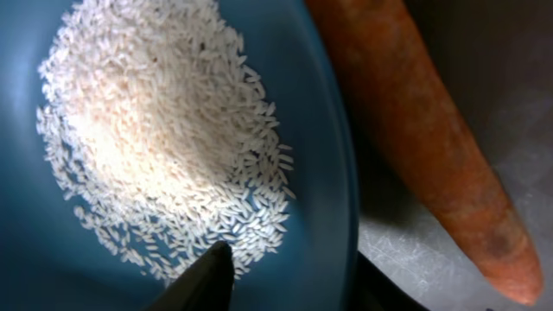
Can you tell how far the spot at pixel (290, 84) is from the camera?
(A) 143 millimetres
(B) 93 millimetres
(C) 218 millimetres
B

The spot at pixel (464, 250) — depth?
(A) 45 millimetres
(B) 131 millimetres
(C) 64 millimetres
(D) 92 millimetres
D

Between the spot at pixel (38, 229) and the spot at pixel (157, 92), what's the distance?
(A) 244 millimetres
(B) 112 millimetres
B

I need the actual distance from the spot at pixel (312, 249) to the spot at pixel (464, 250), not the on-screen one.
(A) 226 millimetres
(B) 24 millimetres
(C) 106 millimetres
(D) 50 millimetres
D

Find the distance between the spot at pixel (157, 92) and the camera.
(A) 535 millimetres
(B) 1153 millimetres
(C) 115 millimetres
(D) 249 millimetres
C

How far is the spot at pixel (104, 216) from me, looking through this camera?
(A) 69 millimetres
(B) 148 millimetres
B

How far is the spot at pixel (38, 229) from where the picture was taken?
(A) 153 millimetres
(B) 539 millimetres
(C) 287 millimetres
A

